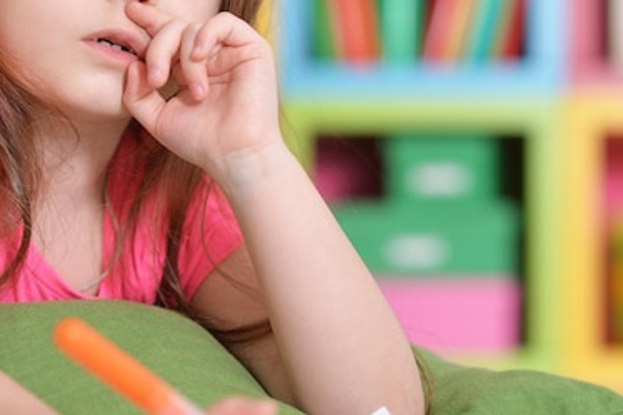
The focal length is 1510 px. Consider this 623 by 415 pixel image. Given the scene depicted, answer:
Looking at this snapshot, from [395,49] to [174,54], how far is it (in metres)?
1.31

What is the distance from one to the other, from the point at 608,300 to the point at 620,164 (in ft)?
0.77

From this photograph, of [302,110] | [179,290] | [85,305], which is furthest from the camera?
[302,110]

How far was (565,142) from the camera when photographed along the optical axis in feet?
7.35

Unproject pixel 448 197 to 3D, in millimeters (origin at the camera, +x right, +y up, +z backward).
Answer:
(207, 15, -2277)

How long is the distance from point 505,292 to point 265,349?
1227 mm

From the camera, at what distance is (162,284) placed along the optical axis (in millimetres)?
1153

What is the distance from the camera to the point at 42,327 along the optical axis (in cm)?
90

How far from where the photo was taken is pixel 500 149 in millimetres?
2300

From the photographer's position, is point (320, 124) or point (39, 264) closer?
point (39, 264)

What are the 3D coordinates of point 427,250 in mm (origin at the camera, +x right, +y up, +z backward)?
(171, -64, -2244)

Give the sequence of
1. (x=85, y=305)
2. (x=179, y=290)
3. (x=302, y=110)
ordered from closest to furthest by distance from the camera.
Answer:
(x=85, y=305) < (x=179, y=290) < (x=302, y=110)

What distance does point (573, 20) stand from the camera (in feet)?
8.01

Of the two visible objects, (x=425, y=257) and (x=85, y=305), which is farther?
(x=425, y=257)

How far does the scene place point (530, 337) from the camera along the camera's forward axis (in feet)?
7.36

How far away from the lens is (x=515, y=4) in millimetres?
2297

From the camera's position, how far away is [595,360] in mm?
2238

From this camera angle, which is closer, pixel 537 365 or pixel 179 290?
pixel 179 290

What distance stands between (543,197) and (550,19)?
0.87 feet

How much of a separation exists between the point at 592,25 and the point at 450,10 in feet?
1.34

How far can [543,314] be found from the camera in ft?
7.33

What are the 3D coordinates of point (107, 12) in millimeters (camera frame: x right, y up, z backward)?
(-133, 127, -981)

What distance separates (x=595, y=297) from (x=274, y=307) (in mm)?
1471
